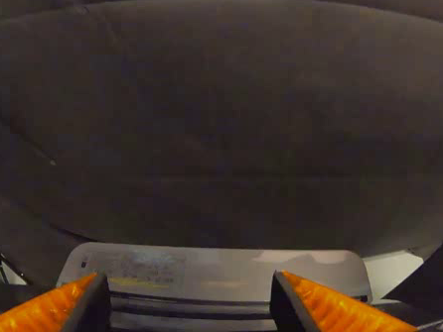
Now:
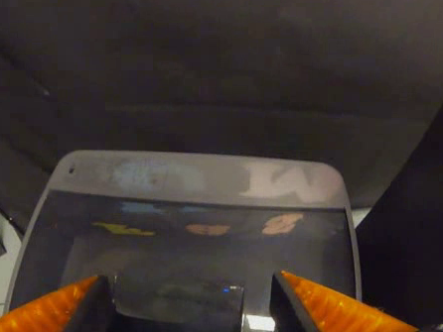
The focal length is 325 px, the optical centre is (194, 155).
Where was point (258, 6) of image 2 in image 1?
[275, 71]
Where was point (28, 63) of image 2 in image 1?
[31, 131]
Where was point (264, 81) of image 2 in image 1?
[282, 149]
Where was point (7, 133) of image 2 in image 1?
[14, 196]
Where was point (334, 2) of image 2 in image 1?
[355, 61]
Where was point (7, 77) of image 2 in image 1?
[10, 144]
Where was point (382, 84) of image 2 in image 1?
[404, 142]
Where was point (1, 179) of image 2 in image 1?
[10, 239]
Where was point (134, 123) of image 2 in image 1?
[146, 192]
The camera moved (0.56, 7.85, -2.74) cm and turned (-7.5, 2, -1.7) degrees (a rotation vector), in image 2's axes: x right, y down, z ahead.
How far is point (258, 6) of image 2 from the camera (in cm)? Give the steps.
Same point in image 1: (275, 71)
Lens distortion: too large to triangulate
Depth by eye ~ 47.8 cm
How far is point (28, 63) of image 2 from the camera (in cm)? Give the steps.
Same point in image 1: (31, 131)
Lens distortion: too large to triangulate
Depth by eye ~ 58.1 cm
